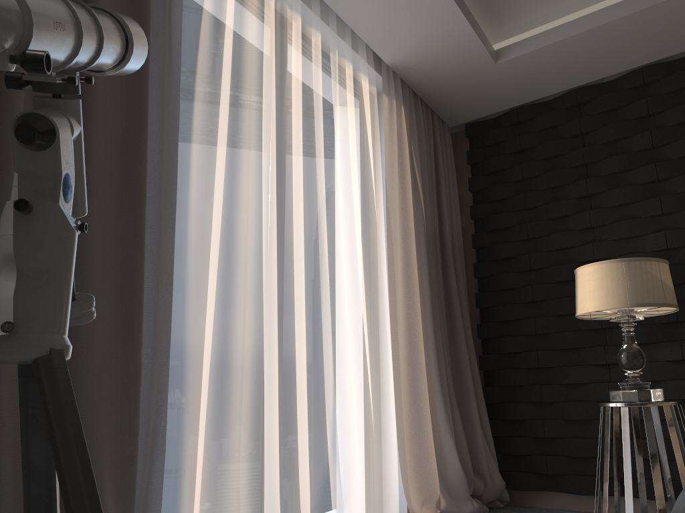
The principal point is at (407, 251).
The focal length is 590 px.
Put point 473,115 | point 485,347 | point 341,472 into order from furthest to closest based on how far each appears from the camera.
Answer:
point 473,115 → point 485,347 → point 341,472

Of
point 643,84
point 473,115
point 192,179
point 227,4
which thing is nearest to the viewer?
point 192,179

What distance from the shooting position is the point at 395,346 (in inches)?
119

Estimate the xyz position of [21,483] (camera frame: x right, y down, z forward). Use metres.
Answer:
(-0.78, 0.47, 1.19)

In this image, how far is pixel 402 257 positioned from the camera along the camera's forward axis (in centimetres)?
322

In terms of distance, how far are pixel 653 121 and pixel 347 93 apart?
70.1 inches

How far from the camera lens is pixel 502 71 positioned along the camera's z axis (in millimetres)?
3466

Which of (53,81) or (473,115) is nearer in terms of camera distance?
(53,81)

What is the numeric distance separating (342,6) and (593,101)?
1.67 meters

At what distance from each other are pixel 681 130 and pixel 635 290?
3.96ft

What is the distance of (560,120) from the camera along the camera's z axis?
12.2 feet

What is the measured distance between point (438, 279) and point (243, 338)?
172 centimetres

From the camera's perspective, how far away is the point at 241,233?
2.07 meters

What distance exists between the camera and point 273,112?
2.30m

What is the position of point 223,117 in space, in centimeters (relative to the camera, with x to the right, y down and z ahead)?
(-64, -46, 204)

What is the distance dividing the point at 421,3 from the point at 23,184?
2.42m

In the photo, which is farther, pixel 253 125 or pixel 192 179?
pixel 253 125

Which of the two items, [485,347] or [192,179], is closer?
[192,179]

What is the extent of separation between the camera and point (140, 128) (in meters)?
1.60

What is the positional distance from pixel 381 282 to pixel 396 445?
823 millimetres

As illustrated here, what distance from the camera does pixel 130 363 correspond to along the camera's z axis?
4.68 feet

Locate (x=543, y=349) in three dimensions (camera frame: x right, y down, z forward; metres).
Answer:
(0.82, 0.60, 3.54)

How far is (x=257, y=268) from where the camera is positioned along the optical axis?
2148 millimetres
